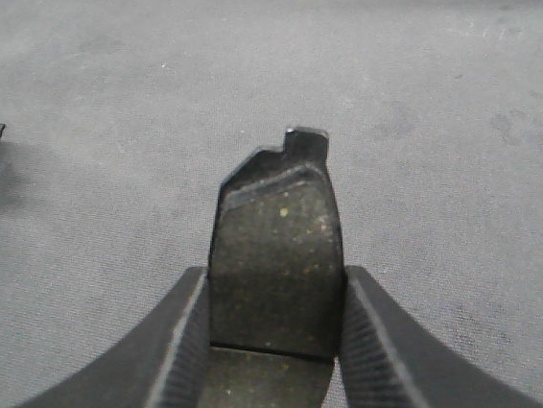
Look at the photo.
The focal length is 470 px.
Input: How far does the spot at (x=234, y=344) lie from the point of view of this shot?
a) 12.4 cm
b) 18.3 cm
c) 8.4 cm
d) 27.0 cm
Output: a)
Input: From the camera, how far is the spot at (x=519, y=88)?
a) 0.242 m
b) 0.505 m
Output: b)
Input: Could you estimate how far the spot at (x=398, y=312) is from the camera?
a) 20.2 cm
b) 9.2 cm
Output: b)
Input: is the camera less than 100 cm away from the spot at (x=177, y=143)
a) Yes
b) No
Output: a)
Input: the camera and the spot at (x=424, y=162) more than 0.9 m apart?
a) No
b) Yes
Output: a)
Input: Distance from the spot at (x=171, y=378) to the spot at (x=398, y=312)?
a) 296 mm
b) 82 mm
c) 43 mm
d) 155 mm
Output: c)
